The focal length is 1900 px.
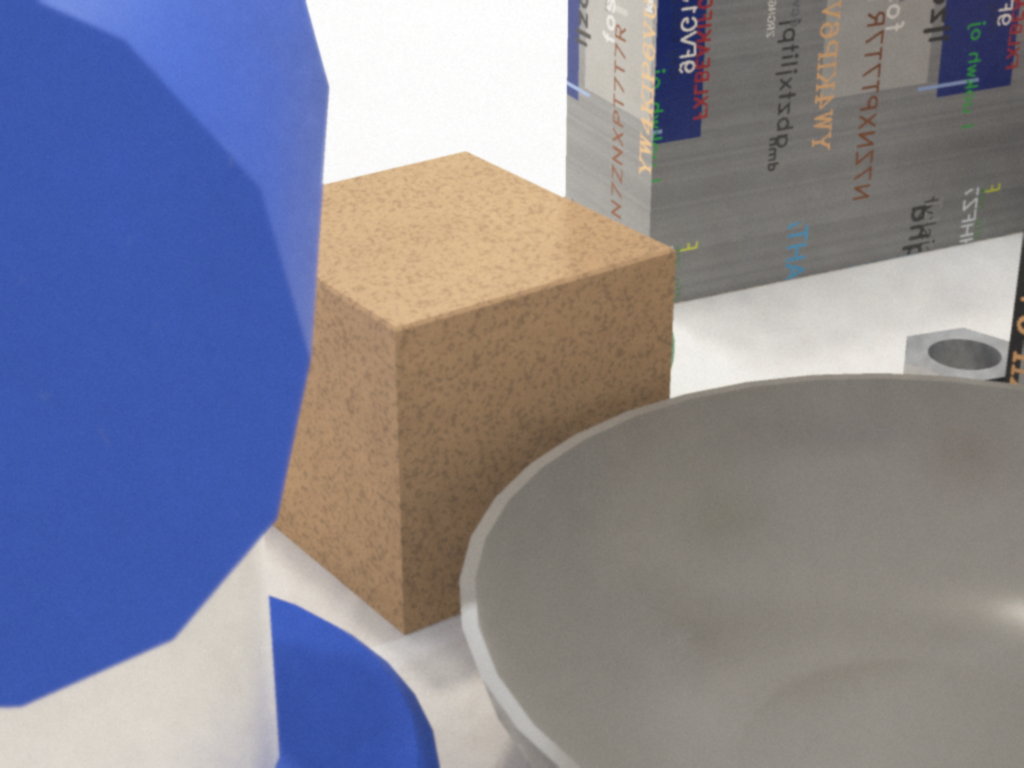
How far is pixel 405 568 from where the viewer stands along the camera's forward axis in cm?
42.8

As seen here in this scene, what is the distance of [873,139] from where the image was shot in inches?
24.15

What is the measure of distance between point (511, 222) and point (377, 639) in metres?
0.10

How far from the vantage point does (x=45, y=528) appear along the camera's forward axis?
24.9 centimetres

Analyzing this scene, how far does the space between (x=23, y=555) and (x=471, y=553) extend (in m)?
0.14

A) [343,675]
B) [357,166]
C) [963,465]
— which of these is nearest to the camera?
[343,675]

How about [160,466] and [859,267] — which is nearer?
[160,466]

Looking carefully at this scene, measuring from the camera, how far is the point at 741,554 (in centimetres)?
43.7

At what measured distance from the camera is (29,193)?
22.9 cm

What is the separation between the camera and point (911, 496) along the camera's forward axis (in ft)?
1.47

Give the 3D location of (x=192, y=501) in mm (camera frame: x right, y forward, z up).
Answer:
(-42, 249, -15)

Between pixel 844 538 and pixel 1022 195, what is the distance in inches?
9.90

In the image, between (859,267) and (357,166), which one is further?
(357,166)

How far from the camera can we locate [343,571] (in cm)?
45.2

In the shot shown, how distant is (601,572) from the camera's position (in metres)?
0.42

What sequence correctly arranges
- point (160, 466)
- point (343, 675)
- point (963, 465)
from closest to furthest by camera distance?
point (160, 466) → point (343, 675) → point (963, 465)

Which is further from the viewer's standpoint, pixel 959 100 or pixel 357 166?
pixel 357 166

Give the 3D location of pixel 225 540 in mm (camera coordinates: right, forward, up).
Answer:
(-38, 252, -21)

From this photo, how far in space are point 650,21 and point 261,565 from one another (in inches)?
11.52

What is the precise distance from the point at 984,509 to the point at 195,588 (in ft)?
0.80

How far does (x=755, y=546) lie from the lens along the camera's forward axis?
1.439ft

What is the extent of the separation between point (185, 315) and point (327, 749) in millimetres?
127

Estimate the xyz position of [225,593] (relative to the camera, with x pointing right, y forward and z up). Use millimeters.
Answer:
(-45, 301, -33)
